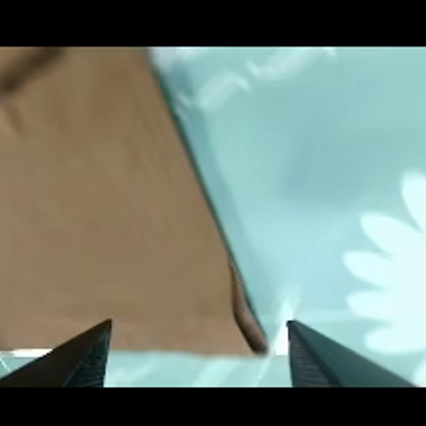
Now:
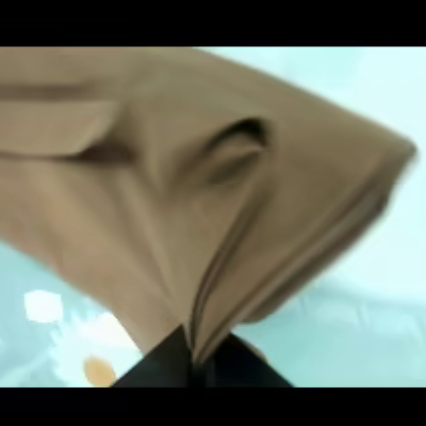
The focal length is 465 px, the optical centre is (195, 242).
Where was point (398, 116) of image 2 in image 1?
out of view
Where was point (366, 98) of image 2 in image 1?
out of view
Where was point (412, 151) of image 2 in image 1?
out of view
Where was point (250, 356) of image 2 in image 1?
on the gripper
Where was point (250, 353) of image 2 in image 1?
on the gripper
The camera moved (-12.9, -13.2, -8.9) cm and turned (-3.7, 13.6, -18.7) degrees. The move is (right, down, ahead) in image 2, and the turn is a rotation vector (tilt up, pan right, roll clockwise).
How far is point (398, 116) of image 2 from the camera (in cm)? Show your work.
Match in image 1: out of view, so can't triangulate
Estimated depth ≈ 23.6 cm
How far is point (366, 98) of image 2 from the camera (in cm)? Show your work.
Match in image 1: out of view, so can't triangulate
Estimated depth ≈ 24.1 cm
